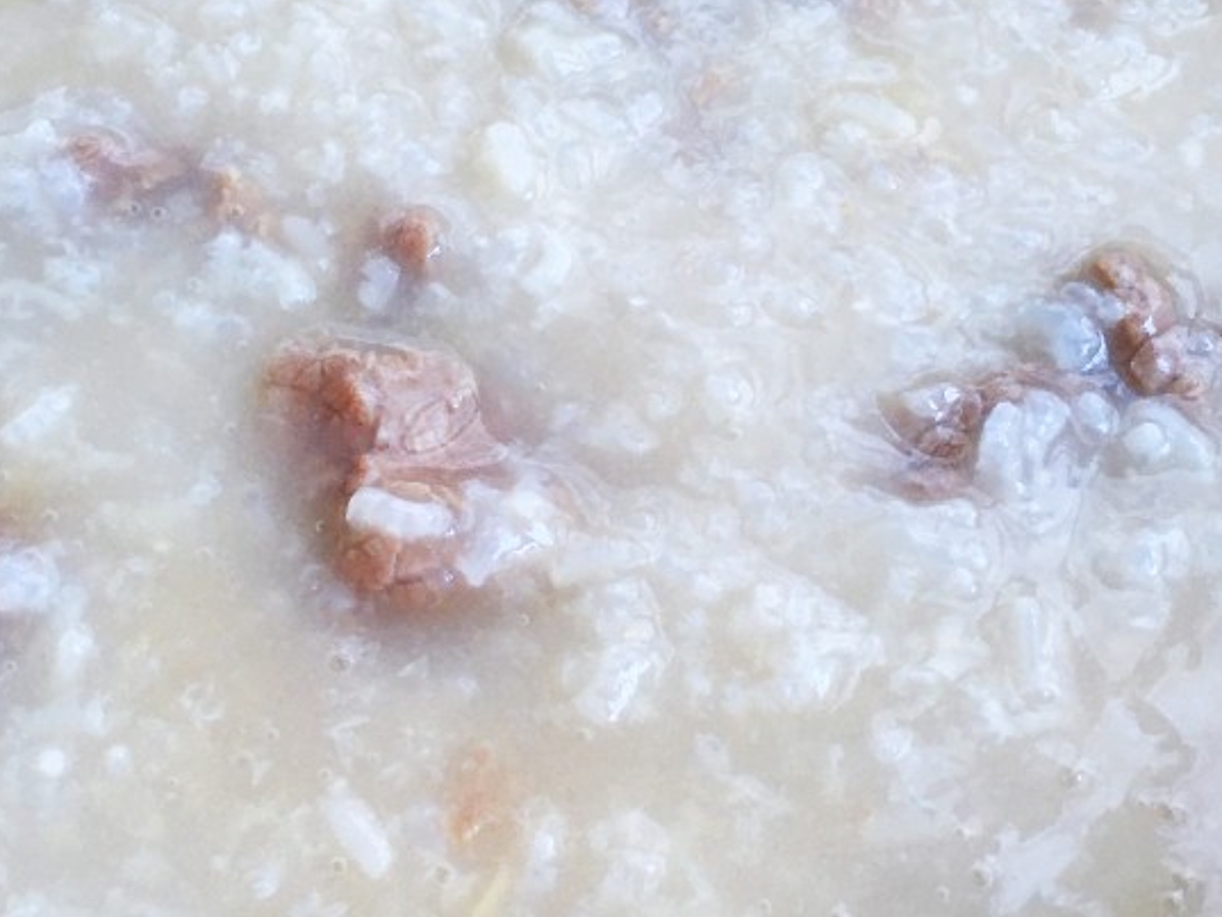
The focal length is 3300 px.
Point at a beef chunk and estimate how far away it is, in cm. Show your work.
Position in the image: (1095, 372)
Opposite edges: (900, 449), (1186, 312)
Size in the image = √((1186 − 900)² + (449 − 312)²) = 317 px
True size ≈ 3.9 cm
Depth = focal length × true size / size in the image = 3300 × 3.9 / 317 = 40.6 cm
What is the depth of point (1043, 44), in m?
0.43
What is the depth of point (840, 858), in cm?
37.3
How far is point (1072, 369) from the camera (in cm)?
40.4
